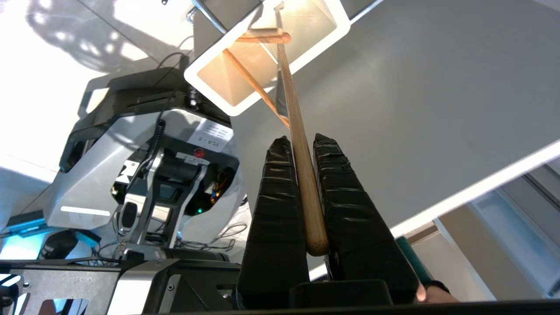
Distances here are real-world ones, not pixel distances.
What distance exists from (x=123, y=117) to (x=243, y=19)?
56.8 cm

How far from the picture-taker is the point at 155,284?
1.574 feet

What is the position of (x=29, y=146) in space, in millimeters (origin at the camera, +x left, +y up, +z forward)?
(837, 48, 959)

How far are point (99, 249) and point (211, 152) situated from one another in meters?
1.03

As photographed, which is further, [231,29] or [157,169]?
[157,169]

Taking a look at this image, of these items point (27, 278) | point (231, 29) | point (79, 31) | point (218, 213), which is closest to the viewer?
point (231, 29)

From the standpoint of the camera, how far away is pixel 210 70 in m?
0.30

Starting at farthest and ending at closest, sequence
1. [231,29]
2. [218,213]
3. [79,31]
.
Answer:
1. [218,213]
2. [79,31]
3. [231,29]

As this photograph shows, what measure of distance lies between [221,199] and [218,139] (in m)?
0.27

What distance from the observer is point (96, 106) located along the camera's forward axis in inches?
35.50

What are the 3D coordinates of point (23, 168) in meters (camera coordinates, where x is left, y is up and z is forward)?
(0.912, -0.027, 1.020)

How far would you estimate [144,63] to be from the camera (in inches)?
33.49

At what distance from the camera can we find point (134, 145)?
74.1cm

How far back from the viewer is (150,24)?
2.572ft

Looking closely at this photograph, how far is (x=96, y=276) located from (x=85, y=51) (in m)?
0.66

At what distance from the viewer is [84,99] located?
2.896 feet

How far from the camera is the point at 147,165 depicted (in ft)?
2.89

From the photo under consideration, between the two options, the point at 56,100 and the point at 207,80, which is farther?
the point at 56,100

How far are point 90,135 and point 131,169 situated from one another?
0.571ft

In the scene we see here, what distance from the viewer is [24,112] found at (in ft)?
2.86

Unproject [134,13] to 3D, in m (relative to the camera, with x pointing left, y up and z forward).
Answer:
(0.380, 0.392, 0.756)

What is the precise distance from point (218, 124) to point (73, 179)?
43.4 cm
